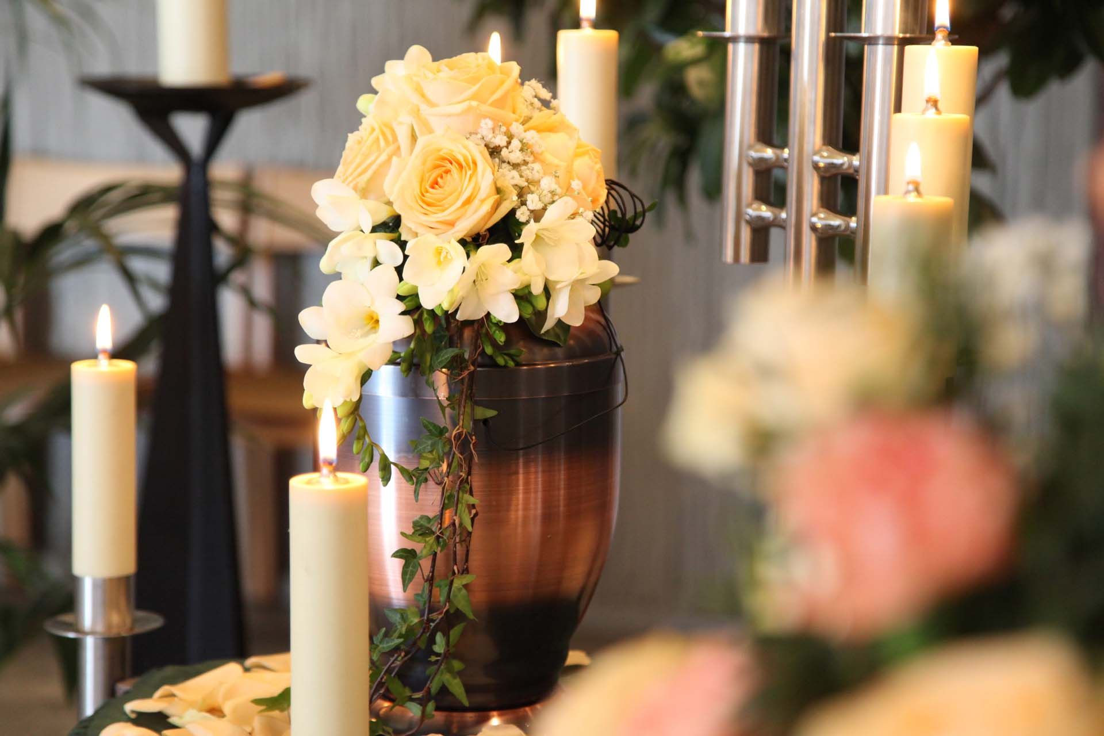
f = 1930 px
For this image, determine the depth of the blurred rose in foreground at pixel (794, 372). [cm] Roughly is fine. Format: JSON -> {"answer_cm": 67}
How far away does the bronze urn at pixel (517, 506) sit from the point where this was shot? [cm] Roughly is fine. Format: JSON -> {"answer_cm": 114}
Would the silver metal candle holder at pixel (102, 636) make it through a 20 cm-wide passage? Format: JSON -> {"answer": true}
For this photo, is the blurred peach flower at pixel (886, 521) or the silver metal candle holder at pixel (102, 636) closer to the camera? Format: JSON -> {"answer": "blurred peach flower"}
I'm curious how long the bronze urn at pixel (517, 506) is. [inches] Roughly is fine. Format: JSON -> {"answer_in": 9}
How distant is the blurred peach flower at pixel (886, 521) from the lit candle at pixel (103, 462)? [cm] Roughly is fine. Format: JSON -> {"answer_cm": 77}
